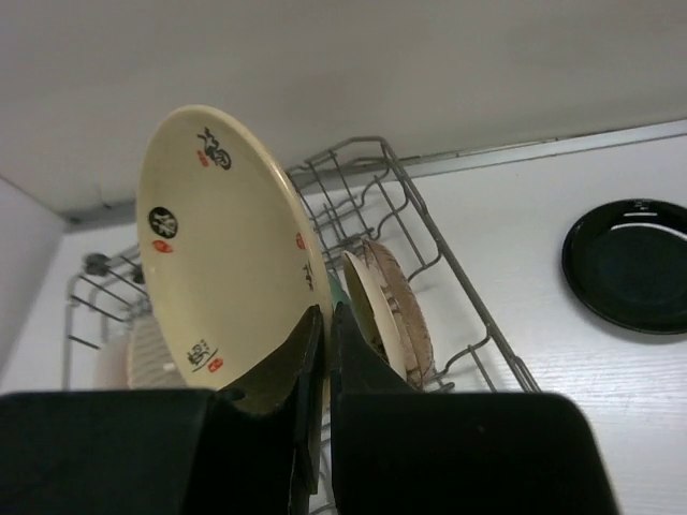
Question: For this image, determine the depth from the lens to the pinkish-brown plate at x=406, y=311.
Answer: Approx. 0.327 m.

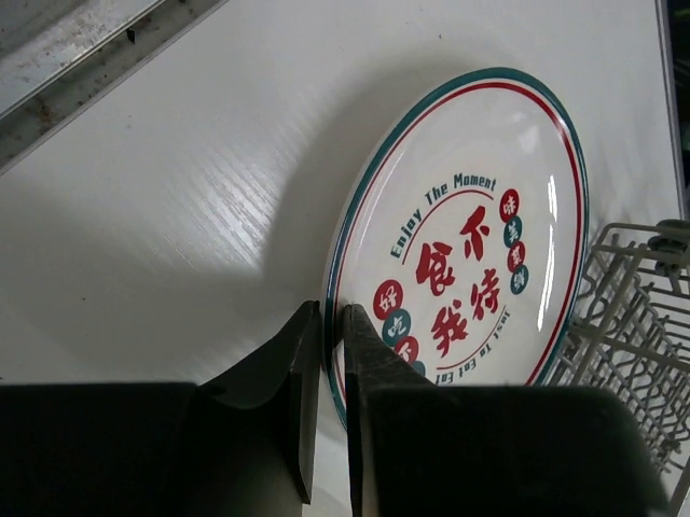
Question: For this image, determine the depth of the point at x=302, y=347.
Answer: Approx. 0.100 m.

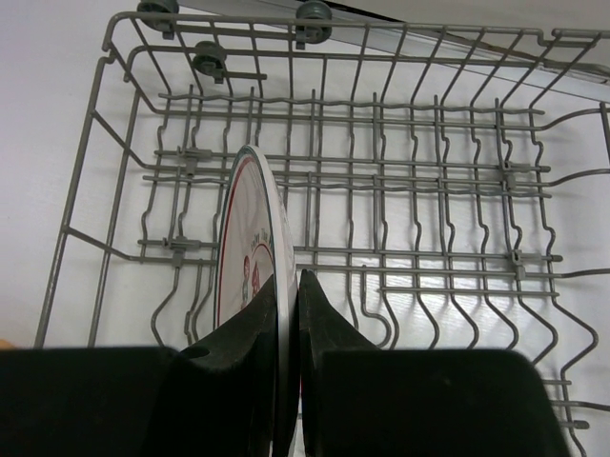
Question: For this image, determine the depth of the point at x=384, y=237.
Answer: Approx. 0.322 m.

